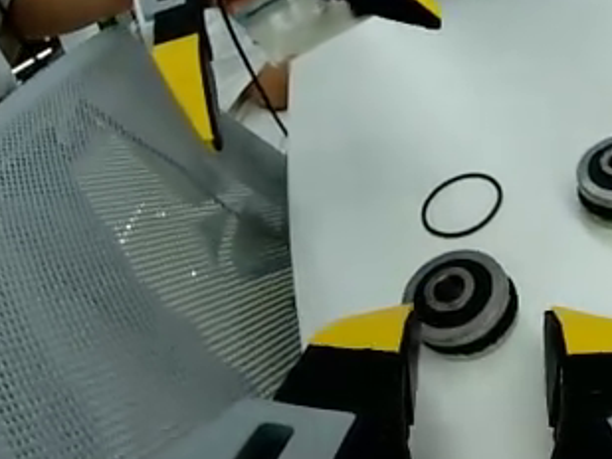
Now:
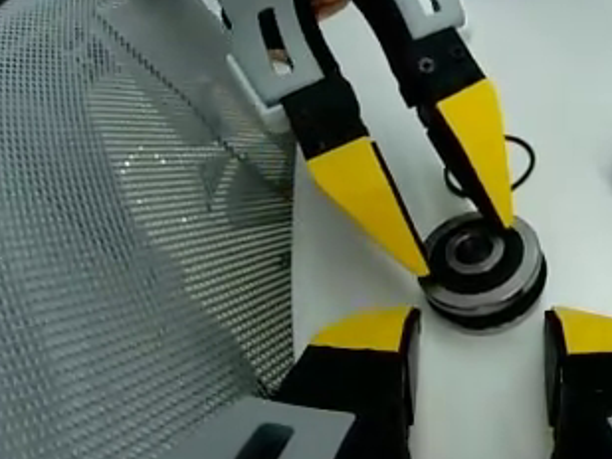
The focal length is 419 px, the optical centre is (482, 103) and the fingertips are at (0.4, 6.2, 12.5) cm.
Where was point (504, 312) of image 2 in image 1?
[484, 339]
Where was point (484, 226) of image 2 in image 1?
[457, 266]
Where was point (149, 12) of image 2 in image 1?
[133, 91]
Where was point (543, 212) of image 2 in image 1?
[511, 243]
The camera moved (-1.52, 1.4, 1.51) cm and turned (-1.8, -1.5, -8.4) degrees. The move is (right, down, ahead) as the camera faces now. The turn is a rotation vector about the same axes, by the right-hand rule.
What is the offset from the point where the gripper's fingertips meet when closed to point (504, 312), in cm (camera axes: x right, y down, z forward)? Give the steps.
In image 1: (484, 339)
Lens distortion: too large to triangulate
Estimated depth ≈ 11.6 cm
Right of the camera ≈ 0.7 cm
Down from the camera ≈ 6.4 cm
From the fingertips = (right, down, depth) - fingertips = (0.7, 6.4, 11.6) - (0.4, 6.2, 12.5) = (0.3, 0.2, -0.9) cm
Between the fingers? yes
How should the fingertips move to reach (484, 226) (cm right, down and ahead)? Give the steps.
In image 1: (457, 266)
Lens distortion: too large to triangulate
Estimated depth ≈ 13.7 cm
Right of the camera = (x - centre x) * depth / focal length = (484 - 482) * 13.7 / 419 = 0.1 cm
Down from the camera = (y - centre y) * depth / focal length = (226 - 103) * 13.7 / 419 = 4.0 cm
From the fingertips = (right, down, depth) - fingertips = (0.1, 4.0, 13.7) - (0.4, 6.2, 12.5) = (-0.3, -2.2, 1.2) cm
Between the fingers? no
